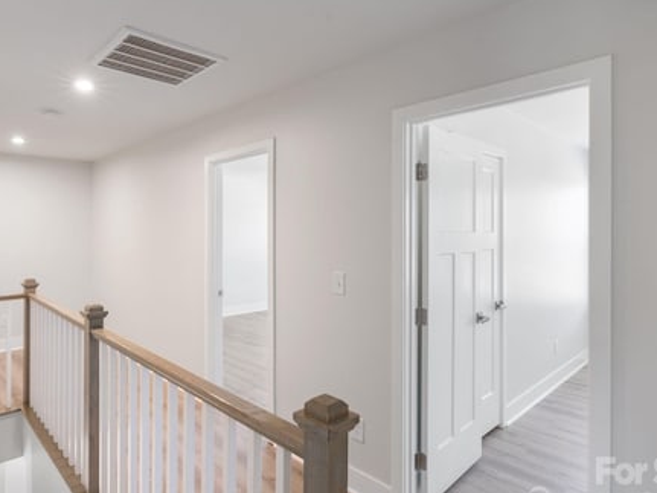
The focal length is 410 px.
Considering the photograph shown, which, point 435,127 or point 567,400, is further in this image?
point 567,400

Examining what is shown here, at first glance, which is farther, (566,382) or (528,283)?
(566,382)

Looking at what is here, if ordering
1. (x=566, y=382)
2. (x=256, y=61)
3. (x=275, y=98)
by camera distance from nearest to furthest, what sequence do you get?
(x=256, y=61) → (x=275, y=98) → (x=566, y=382)

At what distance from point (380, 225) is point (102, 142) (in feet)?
10.9

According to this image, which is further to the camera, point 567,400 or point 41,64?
point 567,400

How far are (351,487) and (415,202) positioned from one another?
1.63m

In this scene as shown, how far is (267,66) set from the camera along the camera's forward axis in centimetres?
231

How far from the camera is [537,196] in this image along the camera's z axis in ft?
13.2

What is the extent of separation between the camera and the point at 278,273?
279 cm

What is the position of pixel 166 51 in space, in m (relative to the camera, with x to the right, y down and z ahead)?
(-0.85, -1.03, 2.01)

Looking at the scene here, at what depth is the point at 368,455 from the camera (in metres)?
2.39

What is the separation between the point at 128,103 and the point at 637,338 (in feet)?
10.1

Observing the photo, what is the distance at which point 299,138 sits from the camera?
2.61m

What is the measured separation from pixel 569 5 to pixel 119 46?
197cm

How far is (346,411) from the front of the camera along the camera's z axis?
3.37 feet

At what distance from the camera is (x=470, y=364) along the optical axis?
2740mm

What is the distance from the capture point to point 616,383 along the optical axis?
5.48 ft

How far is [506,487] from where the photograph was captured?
2637 mm

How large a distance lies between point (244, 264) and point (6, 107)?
16.1ft

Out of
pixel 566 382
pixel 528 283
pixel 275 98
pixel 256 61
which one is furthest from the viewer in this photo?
pixel 566 382

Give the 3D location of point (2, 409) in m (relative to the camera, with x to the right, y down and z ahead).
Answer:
(-2.60, 1.30, 3.02)

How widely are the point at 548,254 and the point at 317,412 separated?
3.80 m

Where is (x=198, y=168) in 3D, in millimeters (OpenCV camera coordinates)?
(-1110, -663, 3355)
